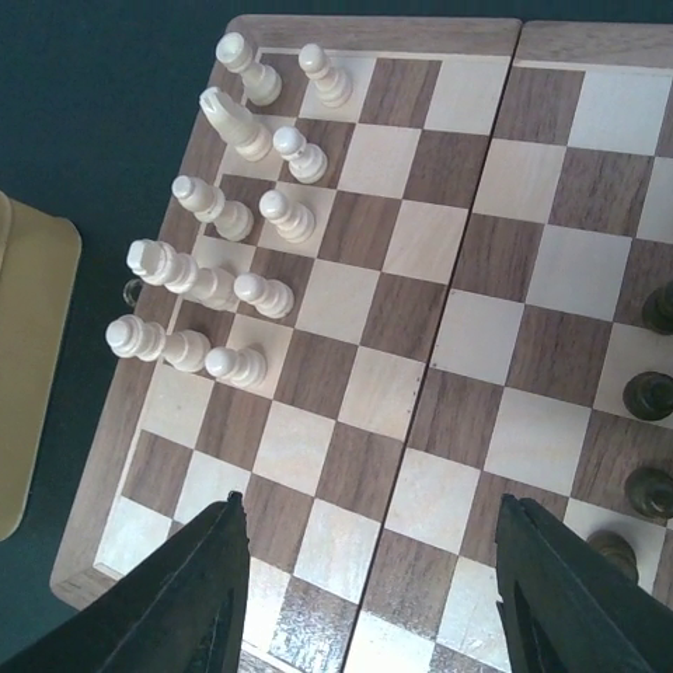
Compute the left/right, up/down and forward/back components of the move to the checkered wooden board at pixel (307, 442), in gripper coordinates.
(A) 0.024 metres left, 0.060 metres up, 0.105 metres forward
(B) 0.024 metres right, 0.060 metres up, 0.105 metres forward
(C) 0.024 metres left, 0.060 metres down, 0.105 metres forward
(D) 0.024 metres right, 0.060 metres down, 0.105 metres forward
(C)
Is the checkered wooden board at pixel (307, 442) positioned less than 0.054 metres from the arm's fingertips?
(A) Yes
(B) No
(B)
